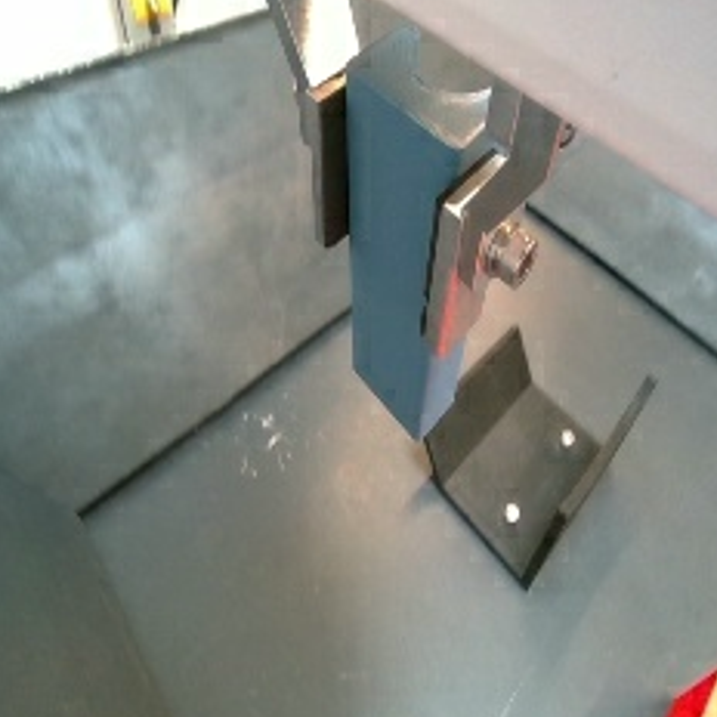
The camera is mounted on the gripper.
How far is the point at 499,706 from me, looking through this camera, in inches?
The point at 499,706 sits about 11.2 in away.
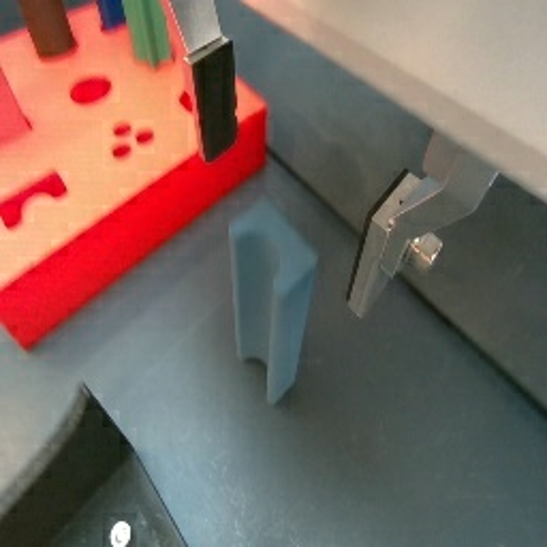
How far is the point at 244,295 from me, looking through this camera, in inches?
The point at 244,295 sits about 7.2 in away.
